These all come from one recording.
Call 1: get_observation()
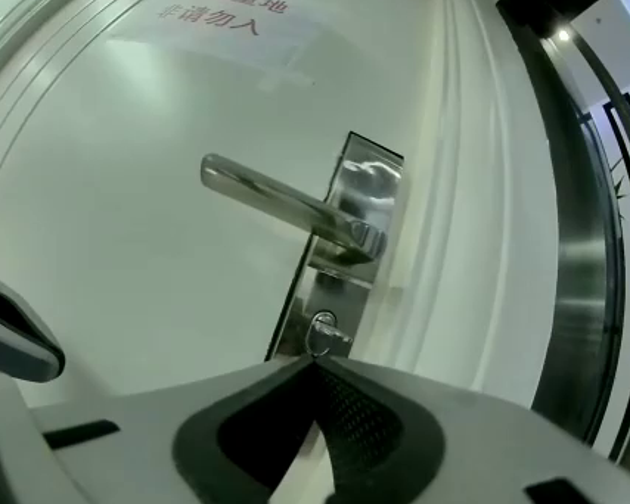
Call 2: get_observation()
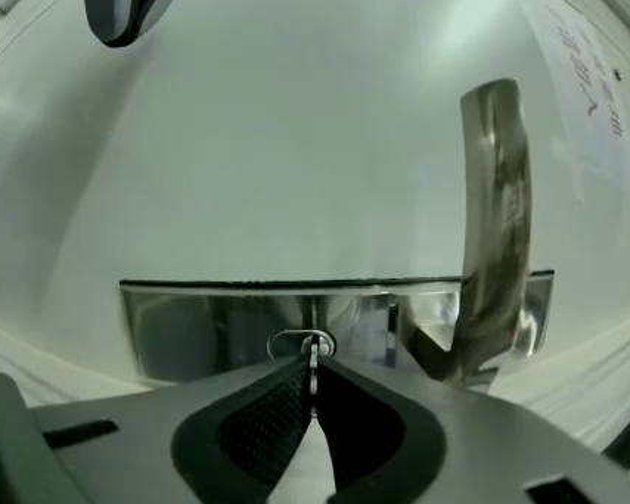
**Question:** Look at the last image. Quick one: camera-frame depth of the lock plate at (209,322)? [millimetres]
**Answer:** 134

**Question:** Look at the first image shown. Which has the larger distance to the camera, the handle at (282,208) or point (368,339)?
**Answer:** point (368,339)

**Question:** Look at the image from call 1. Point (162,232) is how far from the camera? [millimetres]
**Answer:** 179

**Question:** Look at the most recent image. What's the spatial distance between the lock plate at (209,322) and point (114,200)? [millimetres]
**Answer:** 116

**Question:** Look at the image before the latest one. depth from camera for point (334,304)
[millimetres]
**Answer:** 192

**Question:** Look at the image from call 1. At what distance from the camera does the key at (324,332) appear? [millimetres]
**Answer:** 187

